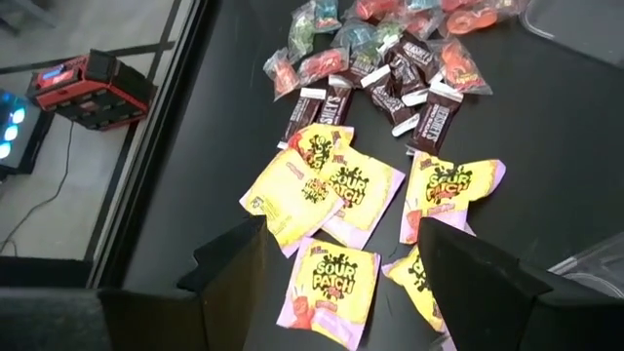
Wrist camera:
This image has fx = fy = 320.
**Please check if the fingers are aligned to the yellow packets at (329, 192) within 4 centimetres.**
no

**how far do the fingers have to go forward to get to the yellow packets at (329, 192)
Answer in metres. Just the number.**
0.174

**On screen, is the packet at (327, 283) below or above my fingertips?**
below

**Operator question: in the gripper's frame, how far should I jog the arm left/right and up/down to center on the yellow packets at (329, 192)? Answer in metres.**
right by 0.002, down by 0.057

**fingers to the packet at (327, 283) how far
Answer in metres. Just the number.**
0.169

